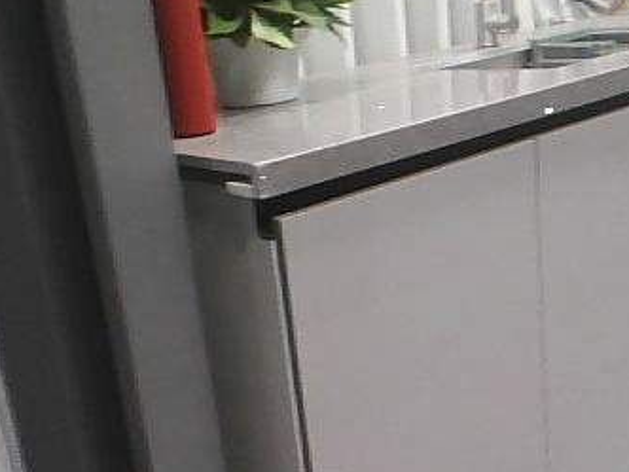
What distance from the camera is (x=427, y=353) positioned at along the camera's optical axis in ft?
4.422

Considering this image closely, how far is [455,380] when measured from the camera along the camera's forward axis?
4.578ft

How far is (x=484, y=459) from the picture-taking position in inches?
57.04

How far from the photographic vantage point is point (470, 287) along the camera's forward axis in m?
1.406

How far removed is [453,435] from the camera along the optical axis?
1393 mm

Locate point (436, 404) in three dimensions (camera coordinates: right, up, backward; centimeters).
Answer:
(18.2, -25.1, -136.5)

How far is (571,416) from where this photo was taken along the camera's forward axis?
1.616m

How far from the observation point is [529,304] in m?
1.517

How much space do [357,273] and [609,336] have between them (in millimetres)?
666

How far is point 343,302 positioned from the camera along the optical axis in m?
1.221

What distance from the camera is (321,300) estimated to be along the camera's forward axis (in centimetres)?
118.1

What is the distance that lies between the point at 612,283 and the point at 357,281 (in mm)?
647

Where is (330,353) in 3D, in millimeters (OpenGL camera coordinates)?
(21, -154, -1204)

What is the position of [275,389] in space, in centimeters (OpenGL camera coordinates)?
(-5.0, -19.6, -117.5)

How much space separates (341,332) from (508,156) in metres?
0.402
